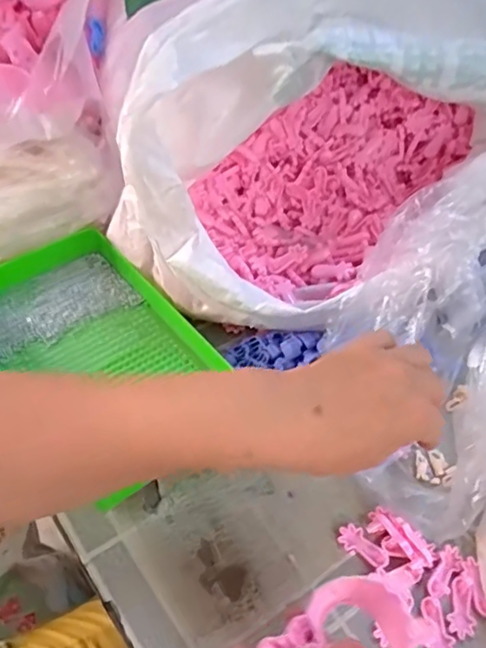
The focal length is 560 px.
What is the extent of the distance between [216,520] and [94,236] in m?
0.291

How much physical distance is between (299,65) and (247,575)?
0.382 m

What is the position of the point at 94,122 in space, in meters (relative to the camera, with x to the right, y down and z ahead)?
(-0.150, -0.200, 0.614)

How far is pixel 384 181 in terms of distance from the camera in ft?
2.032

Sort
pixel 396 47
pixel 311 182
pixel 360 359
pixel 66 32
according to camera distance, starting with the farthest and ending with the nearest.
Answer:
1. pixel 311 182
2. pixel 66 32
3. pixel 396 47
4. pixel 360 359

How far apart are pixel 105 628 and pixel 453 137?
0.594m

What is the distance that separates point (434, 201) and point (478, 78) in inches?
4.73

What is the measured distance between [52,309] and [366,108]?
0.395 m

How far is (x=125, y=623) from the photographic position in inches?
14.02

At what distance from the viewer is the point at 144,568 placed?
38.1 cm

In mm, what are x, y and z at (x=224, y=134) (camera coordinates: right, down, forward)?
(-14, -152, 486)

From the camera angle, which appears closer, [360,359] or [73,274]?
[360,359]

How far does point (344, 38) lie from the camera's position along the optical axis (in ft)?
1.471

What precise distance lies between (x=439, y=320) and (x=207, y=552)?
26.1 centimetres

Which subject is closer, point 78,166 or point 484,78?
point 484,78

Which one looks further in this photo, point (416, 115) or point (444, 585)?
point (416, 115)

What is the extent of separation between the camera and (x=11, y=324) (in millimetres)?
509

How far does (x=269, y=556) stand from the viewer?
390 millimetres

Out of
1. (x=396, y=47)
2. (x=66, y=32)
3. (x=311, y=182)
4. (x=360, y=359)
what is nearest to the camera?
(x=360, y=359)

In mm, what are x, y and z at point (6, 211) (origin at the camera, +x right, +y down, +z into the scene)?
(-205, -95, 522)

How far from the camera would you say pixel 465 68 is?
0.464m

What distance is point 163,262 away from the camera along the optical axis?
1.537 feet

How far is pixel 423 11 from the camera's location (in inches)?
20.11
